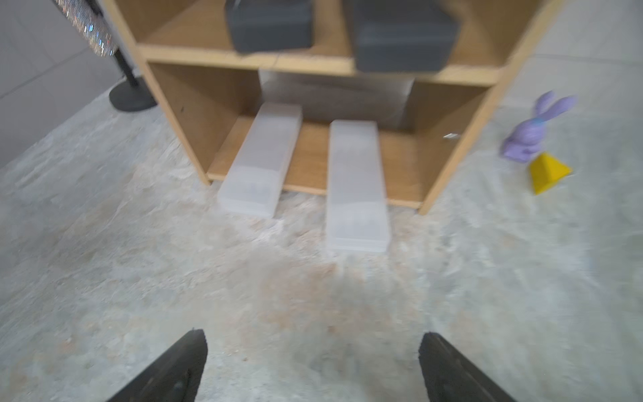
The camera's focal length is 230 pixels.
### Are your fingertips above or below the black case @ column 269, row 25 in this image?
The fingertips appear below the black case @ column 269, row 25 in the image.

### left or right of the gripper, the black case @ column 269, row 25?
Left!

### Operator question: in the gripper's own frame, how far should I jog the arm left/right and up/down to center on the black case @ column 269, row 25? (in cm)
Shift 3.5 cm left and 12.6 cm up.

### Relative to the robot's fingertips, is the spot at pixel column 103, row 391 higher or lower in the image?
The spot at pixel column 103, row 391 is lower in the image.

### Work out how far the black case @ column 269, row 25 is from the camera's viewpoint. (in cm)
16.5 cm or so.

